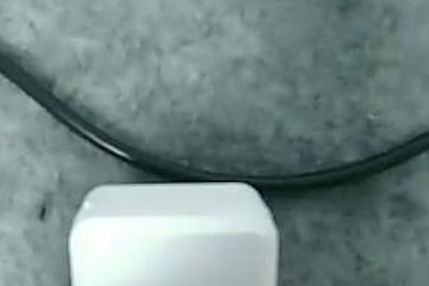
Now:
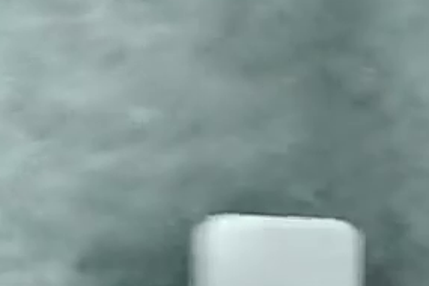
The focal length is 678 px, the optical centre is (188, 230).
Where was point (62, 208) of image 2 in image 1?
[12, 156]
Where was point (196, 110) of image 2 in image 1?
[141, 31]
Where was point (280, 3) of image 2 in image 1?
out of view
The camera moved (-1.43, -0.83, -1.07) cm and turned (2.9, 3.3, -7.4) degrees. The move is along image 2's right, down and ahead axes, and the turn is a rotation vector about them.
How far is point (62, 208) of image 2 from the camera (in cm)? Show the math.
In image 1: (12, 156)
Lens distortion: small
With the camera's turn undone = (12, 156) rotated by (-2.9, -3.3, 7.4) degrees = (-20, 165)
Shift in x = -20 − 62 = -82 px
Pixels from centre = -20 − 188 = -208 px
Depth = (focal length × move right − pixels from centre × move ahead) ÷ shift = (678 × (-1.43) − (-208) × (-1.07)) ÷ (-82) = (-969.54 − 222.56) ÷ (-82) = -1192.1 ÷ (-82) = 14.5 cm
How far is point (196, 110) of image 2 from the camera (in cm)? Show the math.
In image 1: (141, 31)
Lens distortion: small
With the camera's turn undone = (141, 31) rotated by (-2.9, -3.3, 7.4) degrees = (126, 60)
Shift in x = 126 − 196 = -70 px
Pixels from centre = 126 − 188 = -62 px
Depth = (focal length × move right − pixels from centre × move ahead) ÷ shift = (678 × (-1.43) − (-62) × (-1.07)) ÷ (-70) = (-969.54 − 66.34) ÷ (-70) = -1035.88 ÷ (-70) = 14.8 cm
